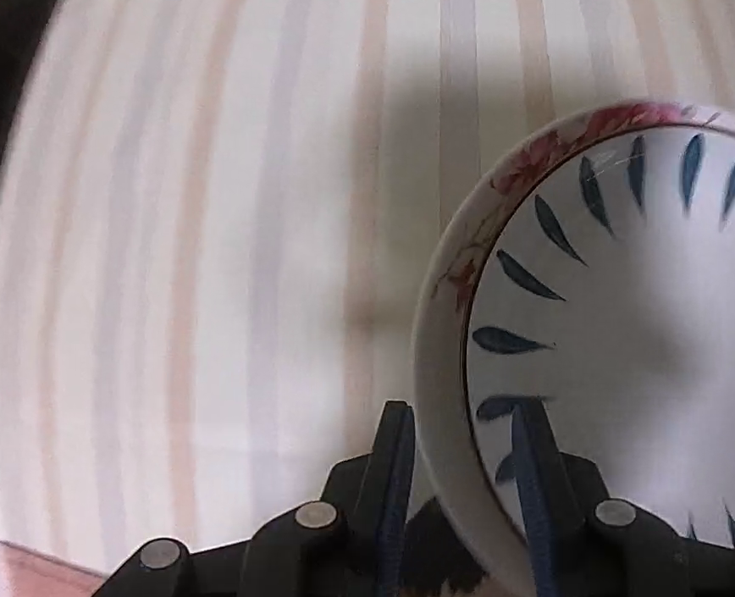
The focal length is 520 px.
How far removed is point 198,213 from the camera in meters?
0.226

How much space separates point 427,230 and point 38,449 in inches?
8.83

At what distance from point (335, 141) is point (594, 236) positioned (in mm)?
117

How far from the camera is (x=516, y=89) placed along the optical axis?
0.702 ft

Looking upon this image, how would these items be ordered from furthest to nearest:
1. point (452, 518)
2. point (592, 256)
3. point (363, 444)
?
point (363, 444) > point (592, 256) > point (452, 518)

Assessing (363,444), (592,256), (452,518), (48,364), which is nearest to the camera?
(452,518)

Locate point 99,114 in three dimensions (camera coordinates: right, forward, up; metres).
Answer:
(-0.151, 0.246, 0.097)

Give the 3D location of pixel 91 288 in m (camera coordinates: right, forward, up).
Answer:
(-0.136, 0.230, 0.004)

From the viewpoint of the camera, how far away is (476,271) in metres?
0.161

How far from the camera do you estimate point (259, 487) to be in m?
0.203

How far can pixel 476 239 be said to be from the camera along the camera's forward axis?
162 millimetres

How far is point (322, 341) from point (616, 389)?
0.116 m

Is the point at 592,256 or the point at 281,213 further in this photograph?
the point at 281,213

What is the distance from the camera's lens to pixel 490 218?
163 mm

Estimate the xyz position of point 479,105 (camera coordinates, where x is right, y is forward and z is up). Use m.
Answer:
(0.048, 0.215, 0.086)

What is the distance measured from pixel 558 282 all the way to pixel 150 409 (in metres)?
0.179

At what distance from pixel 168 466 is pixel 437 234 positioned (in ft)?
0.506

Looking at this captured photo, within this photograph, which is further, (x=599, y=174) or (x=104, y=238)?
(x=104, y=238)

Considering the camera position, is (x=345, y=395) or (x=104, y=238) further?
(x=104, y=238)

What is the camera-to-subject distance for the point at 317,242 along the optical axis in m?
0.215

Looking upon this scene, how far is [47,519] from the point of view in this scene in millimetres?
217

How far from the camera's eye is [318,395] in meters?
0.206

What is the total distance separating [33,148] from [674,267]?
1.101 feet
